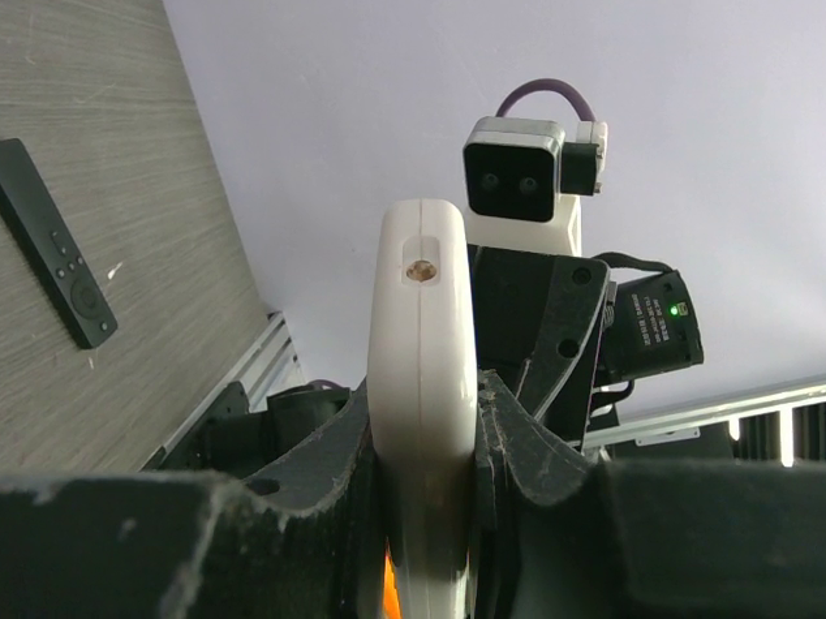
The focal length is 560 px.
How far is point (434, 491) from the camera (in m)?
0.088
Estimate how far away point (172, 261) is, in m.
0.568
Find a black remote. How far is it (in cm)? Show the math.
Pixel: (3, 166)
Edge pixels: (25, 252), (67, 229)
Size in pixels = √((67 − 25)² + (252 − 229)²) = 48 px
Real size ≈ 3.3 cm
Depth = focal length × real size ÷ size in pixels = 560 × 3.3 ÷ 48 = 38.5 cm
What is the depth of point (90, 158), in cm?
47.2
